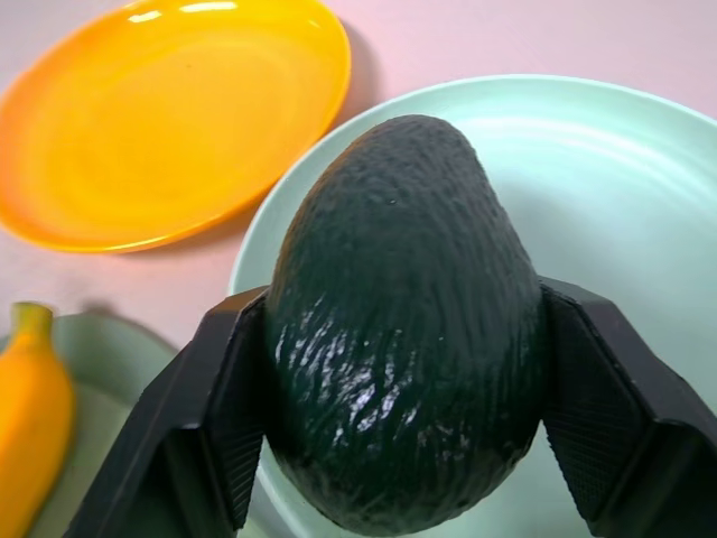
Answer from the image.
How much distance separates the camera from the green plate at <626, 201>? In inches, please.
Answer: 6.4 inches.
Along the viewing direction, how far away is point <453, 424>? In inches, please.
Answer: 2.5 inches.
